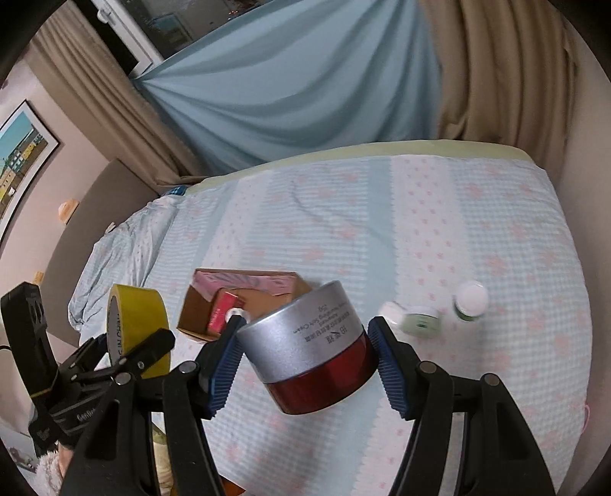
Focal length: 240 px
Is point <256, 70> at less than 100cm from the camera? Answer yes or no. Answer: Yes.
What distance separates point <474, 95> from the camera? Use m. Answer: About 0.387m.
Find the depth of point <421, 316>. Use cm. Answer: About 34.0cm.
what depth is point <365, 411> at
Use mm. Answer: About 341mm.
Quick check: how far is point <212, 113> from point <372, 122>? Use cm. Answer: About 71.6cm.
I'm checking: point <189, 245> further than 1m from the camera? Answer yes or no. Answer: No.
